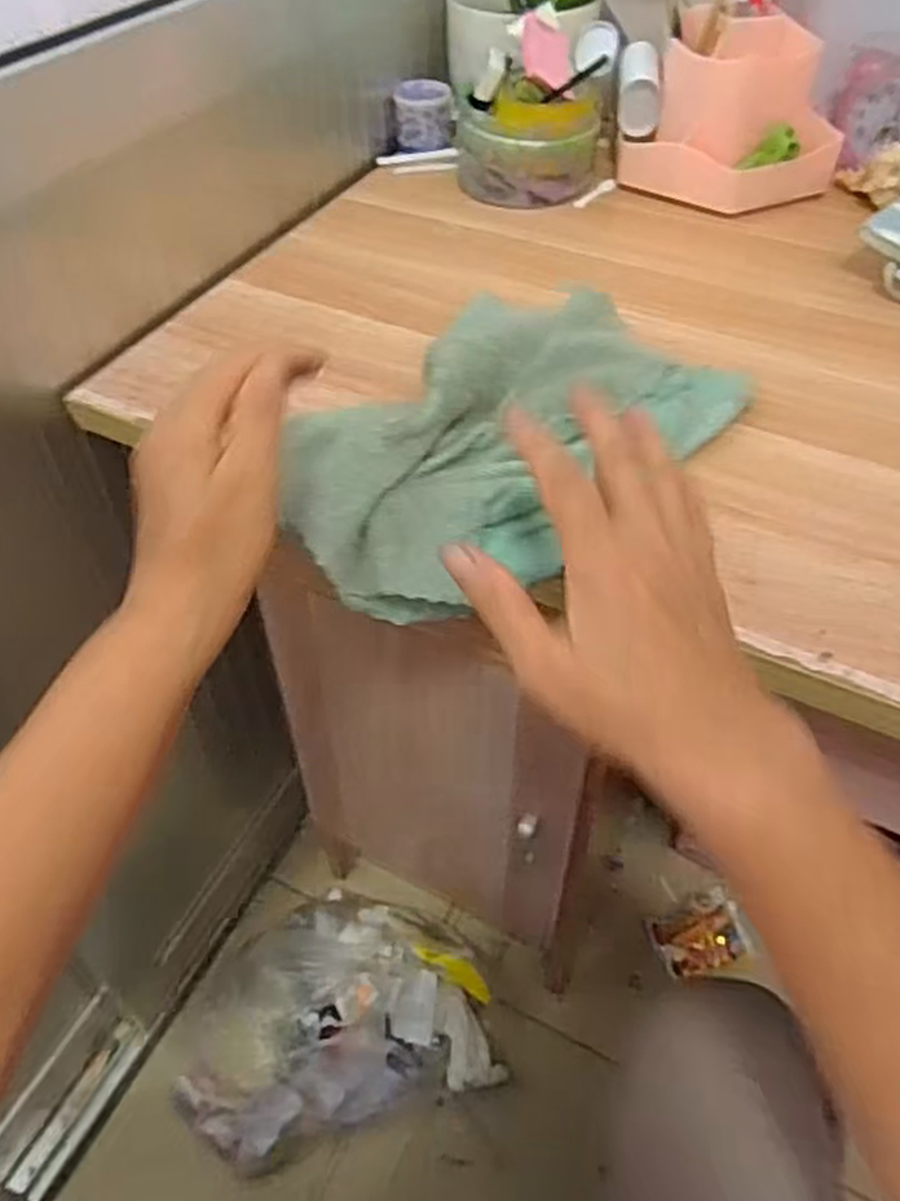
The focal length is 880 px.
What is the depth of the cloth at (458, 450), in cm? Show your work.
Opposite edges: (348, 608), (723, 370)
True size ≈ 25.3 cm
Apparent size = √((723 − 348)² + (608 − 370)²) = 444 px
Distance from the camera = focal length × true size ÷ apparent size = 880 × 25.3 ÷ 444 = 50.1 cm
